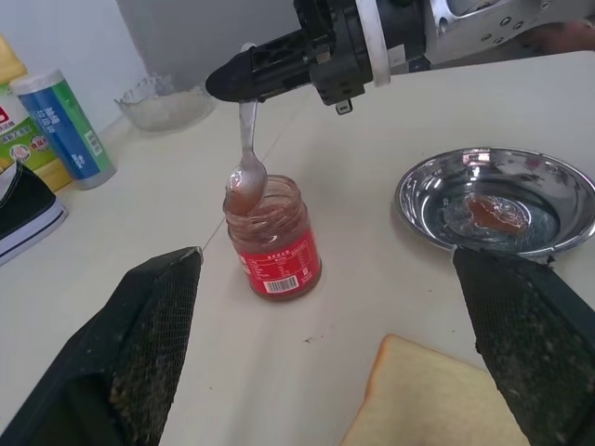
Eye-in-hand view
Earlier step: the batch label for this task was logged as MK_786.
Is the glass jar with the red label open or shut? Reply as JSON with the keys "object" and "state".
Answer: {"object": "glass jar", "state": "open"}
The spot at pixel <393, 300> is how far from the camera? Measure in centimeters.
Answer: approx. 25.1 cm
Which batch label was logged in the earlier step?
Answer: Batch label MK_786
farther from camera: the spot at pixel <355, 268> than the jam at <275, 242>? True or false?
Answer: true
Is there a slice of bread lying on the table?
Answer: Yes, a slice of bread is lying on the table.
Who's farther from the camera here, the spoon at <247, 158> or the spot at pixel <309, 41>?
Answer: the spoon at <247, 158>
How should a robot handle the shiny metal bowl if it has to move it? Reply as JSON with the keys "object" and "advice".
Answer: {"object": "metal bowl", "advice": "Grip it firmly by the rim and keep it level so that nothing inside spills."}
